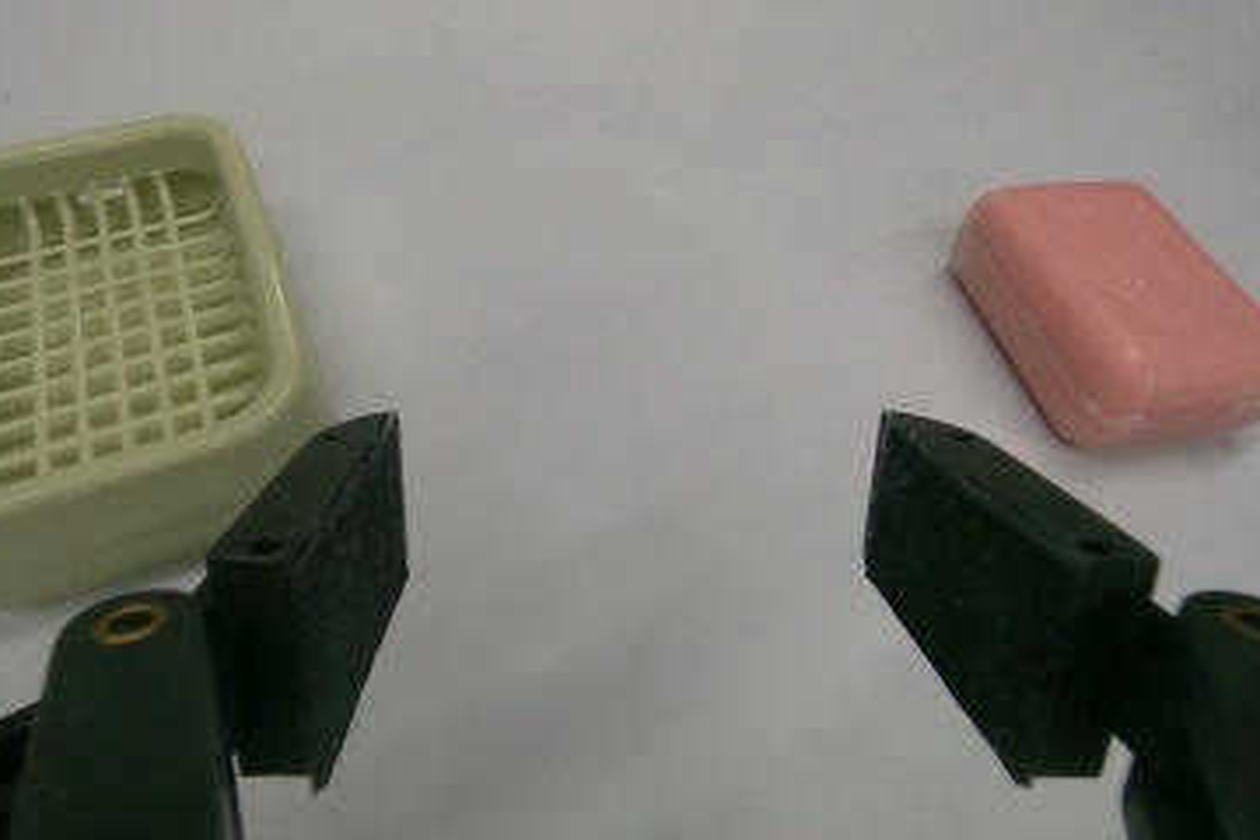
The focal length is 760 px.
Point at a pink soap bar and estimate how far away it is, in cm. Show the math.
Position in the image: (1156, 358)
Opposite edges: (990, 194), (1216, 428)
Apparent span = √((1216 − 990)² + (428 − 194)²) = 325 px
Real span ≈ 8.1 cm
Distance from the camera = focal length × real span / apparent span = 760 × 8.1 / 325 = 18.9 cm
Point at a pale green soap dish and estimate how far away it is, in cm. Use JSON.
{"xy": [96, 400], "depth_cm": 17.3}
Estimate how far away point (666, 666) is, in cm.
15.8
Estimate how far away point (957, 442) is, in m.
0.091
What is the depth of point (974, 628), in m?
0.081
